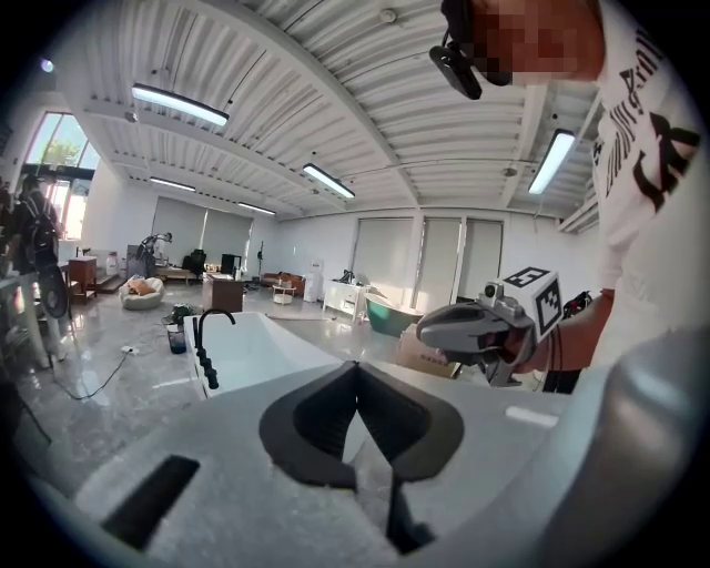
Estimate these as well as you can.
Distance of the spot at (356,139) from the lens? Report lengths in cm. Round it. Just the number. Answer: 190
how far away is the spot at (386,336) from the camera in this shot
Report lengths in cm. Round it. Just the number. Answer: 318
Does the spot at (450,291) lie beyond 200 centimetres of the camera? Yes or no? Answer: yes
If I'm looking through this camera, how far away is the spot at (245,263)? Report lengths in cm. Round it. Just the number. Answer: 545
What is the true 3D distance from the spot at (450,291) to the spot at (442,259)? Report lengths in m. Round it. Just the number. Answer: 0.72
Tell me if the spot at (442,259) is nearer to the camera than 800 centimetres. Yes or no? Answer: yes
